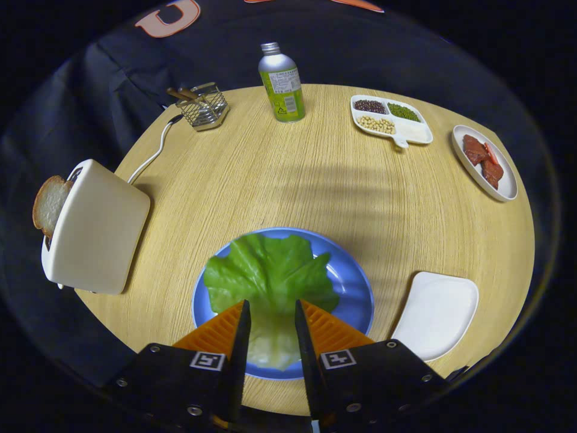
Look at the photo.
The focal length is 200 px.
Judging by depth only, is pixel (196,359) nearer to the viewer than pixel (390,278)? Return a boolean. True
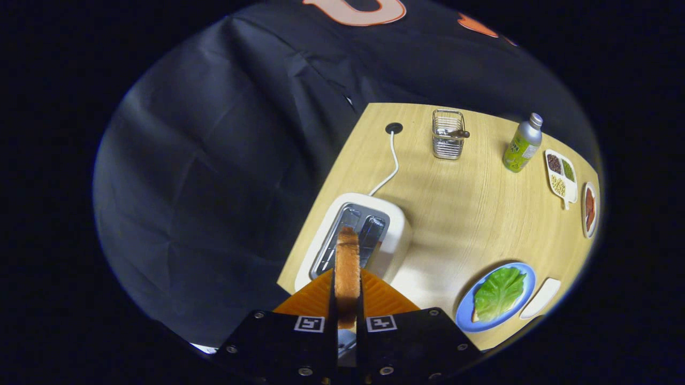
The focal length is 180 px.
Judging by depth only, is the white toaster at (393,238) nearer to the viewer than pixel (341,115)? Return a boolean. True
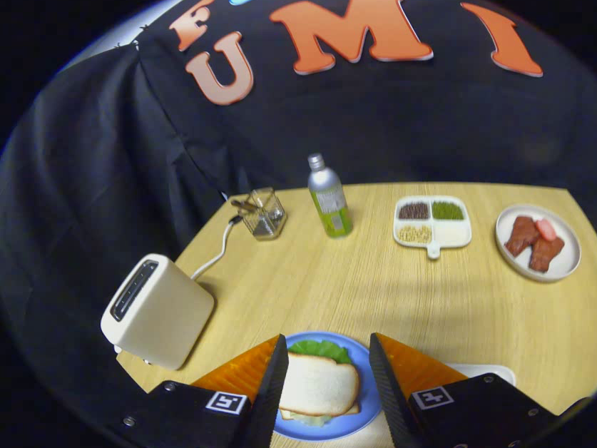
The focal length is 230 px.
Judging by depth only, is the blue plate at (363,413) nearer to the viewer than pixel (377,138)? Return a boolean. True
